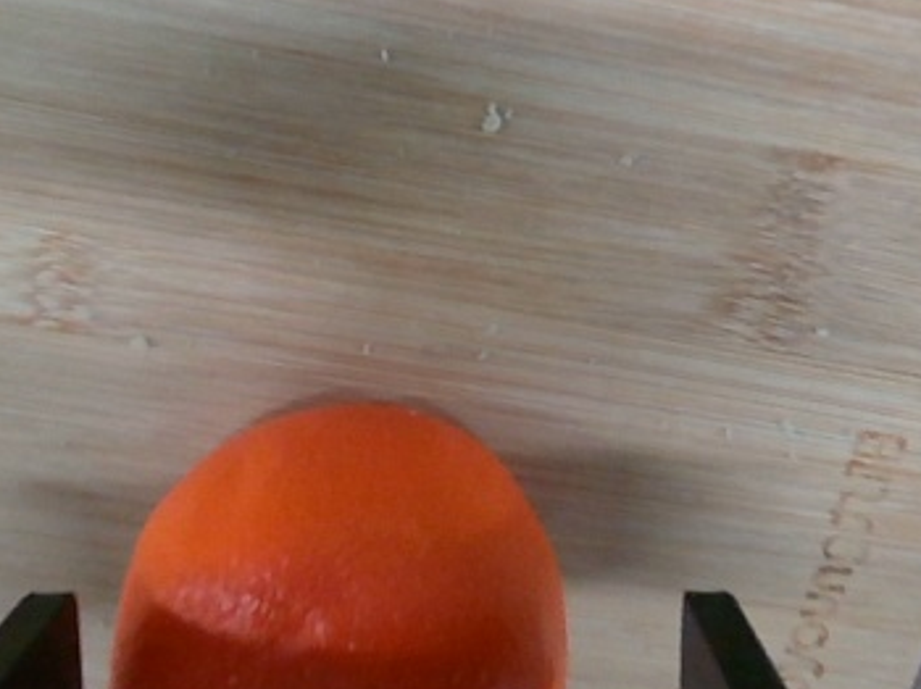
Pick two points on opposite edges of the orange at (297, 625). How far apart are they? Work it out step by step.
Physical span: about 6.7 cm
Edges: (119, 625), (564, 625)
Apparent span = 564 - 119 = 445 px
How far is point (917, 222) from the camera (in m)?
0.178
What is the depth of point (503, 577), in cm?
15.1
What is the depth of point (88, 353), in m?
0.180
